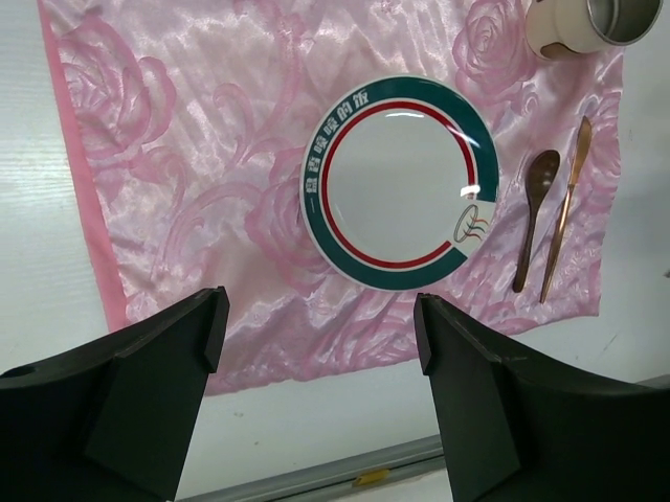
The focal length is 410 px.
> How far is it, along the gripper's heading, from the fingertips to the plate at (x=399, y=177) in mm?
225 millimetres.
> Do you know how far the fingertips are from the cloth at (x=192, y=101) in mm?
257 millimetres.
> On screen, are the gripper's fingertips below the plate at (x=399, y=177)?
Yes.
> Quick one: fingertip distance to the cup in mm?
375 millimetres.
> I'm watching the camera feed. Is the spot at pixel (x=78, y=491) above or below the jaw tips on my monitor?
Below.
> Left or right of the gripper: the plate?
Right.
